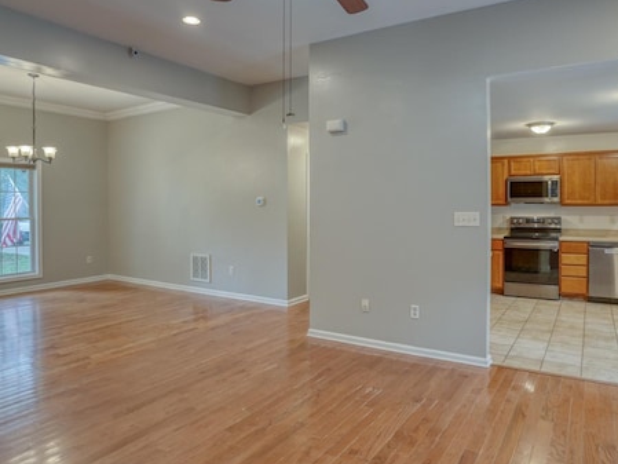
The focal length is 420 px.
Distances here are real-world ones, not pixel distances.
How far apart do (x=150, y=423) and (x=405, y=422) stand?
1601 millimetres

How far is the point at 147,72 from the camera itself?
185 inches

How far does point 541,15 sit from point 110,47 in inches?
158

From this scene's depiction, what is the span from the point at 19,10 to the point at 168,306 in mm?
3695

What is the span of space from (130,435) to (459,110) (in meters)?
3.33

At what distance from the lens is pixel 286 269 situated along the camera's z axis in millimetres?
5752

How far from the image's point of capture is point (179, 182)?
22.7 feet

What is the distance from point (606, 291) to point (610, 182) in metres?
1.60

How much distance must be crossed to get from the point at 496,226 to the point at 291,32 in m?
4.89

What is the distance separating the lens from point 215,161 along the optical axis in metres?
6.43

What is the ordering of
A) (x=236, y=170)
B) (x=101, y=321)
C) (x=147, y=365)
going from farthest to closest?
(x=236, y=170) → (x=101, y=321) → (x=147, y=365)

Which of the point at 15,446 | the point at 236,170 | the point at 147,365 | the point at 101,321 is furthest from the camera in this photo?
the point at 236,170

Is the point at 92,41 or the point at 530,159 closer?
the point at 92,41

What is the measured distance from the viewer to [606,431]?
2.47m

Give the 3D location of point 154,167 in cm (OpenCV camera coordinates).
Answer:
(-257, -110, 726)

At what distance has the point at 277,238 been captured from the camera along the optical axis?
228 inches

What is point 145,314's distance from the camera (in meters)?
5.50

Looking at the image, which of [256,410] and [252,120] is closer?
[256,410]

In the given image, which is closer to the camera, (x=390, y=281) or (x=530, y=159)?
(x=390, y=281)

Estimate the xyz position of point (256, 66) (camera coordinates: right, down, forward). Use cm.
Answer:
(-61, -197, 498)

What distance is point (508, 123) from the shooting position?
5.45m

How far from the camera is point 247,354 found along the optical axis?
398cm

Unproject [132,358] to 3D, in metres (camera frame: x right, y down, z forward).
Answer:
(-1.56, 1.12, 3.96)
